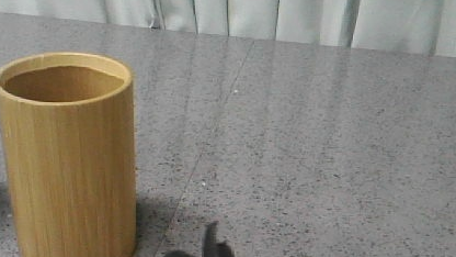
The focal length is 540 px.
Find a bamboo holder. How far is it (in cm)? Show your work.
Pixel: (47, 138)
Edge pixels: (7, 170), (134, 165)
Size in the image = sqrt((134 - 7)**2 + (170 - 165)**2) = 127 px
True size ~ 7.6 cm
Distance = focal length * true size / size in the image = 540 * 7.6 / 127 = 32.3 cm
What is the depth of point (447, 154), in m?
0.515
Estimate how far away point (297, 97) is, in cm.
62.2
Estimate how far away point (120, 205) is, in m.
0.343
